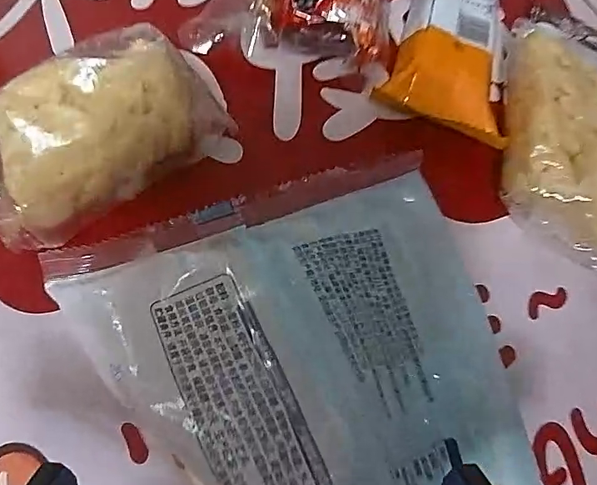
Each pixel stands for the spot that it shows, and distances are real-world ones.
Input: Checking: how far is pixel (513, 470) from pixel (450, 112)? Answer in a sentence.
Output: Measured in 3D, the distance from pixel (513, 470) to pixel (450, 112) is 12.8cm.
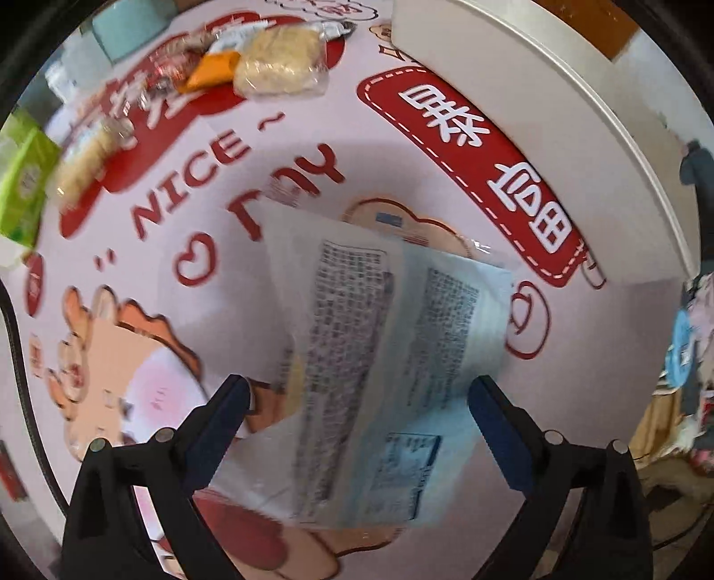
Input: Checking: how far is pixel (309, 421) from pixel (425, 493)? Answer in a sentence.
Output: Measured in 3D, the distance from pixel (309, 421) to pixel (425, 493) is 7.3cm.
